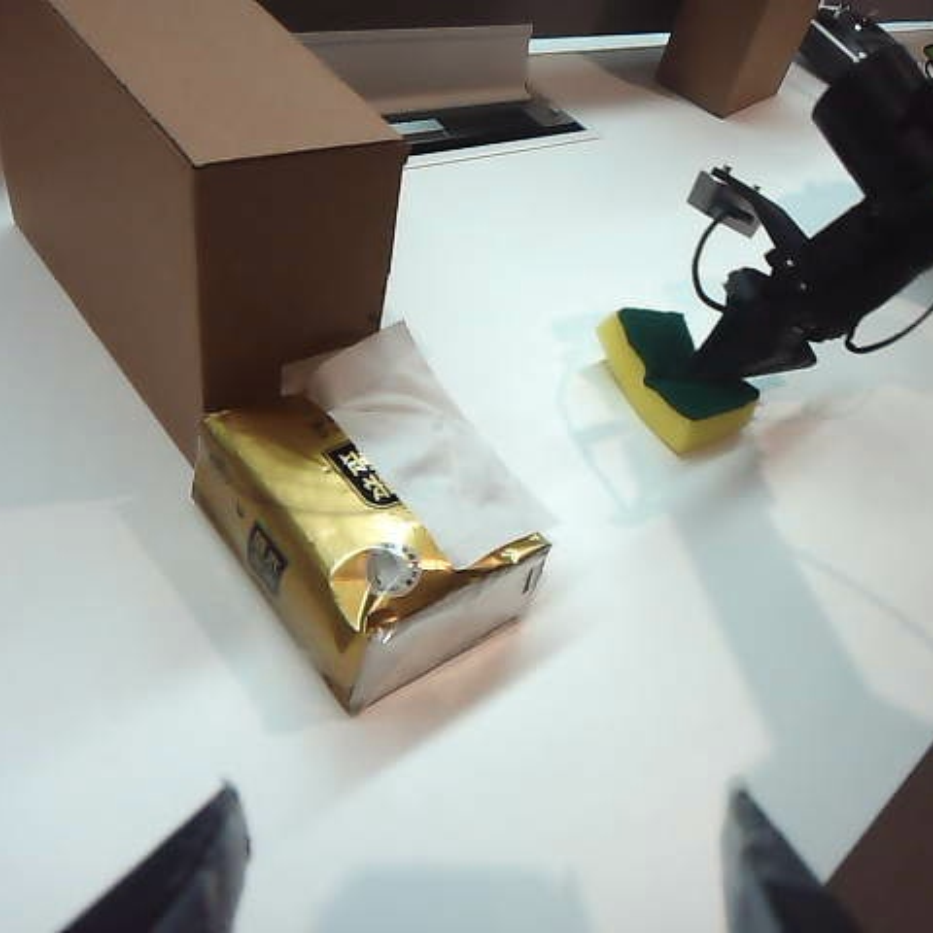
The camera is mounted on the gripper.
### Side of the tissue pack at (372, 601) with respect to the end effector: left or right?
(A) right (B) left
(B) left

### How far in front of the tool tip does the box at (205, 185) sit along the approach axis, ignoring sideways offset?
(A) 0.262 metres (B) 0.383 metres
(A) 0.262 metres

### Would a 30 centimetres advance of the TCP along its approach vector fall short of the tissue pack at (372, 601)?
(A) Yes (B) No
(B) No

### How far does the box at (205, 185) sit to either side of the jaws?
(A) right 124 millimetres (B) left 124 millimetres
(B) left 124 millimetres

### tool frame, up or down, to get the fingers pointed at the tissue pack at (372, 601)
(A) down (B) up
(A) down

